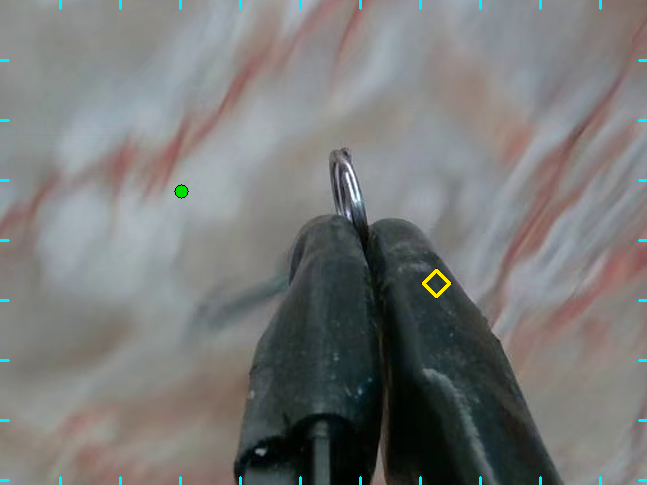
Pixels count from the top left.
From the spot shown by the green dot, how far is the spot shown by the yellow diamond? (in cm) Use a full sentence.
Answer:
In the real scene, the spot shown by the green dot and the spot shown by the yellow diamond are separated by 15 cm, point to point.
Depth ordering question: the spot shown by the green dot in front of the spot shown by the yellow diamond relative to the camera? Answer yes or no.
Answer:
No
